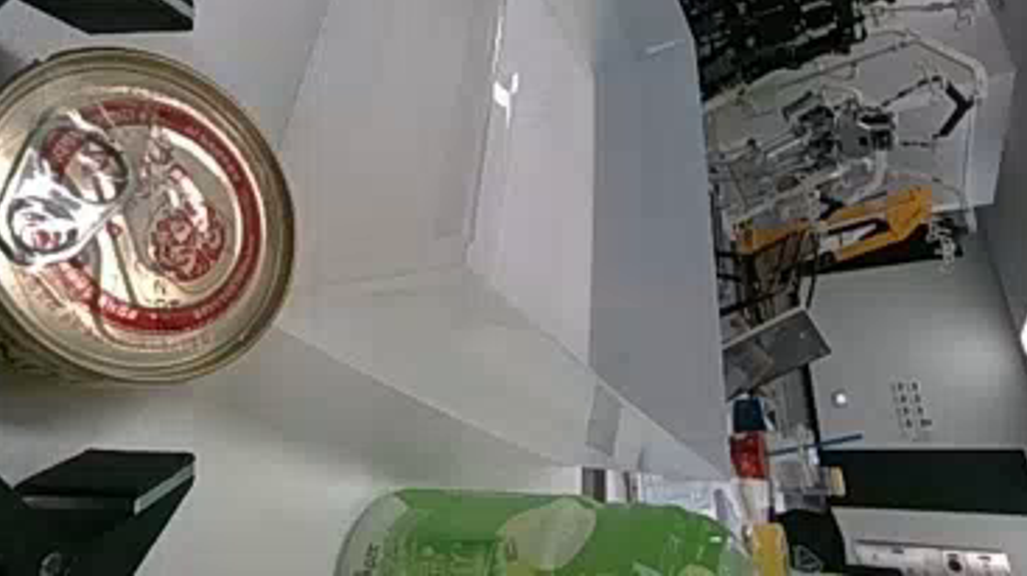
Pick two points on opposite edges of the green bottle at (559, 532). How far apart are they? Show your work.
Physical size ≈ 12.0 cm
Opposite edges: (353, 532), (726, 532)
Size in the image = 726 - 353 = 373 px
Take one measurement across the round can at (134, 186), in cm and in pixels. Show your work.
Physical size ≈ 7.6 cm
Opposite edges: (134, 51), (134, 384)
Size in the image = 384 - 51 = 333 px
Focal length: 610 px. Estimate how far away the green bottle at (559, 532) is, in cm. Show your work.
Distance = focal length × physical size / size in the image = 610 × 12.0 / 373 = 19.6 cm
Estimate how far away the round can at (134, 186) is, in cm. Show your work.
Distance = focal length × physical size / size in the image = 610 × 7.6 / 333 = 13.9 cm
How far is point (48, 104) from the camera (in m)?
0.124
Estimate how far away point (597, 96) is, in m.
0.509
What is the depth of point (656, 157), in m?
0.451
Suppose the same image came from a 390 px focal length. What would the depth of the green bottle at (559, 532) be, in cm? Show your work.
Distance = focal length × physical size / size in the image = 390 × 12.0 / 373 = 12.5 cm
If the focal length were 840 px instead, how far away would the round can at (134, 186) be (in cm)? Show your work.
Distance = focal length × physical size / size in the image = 840 × 7.6 / 333 = 19.2 cm
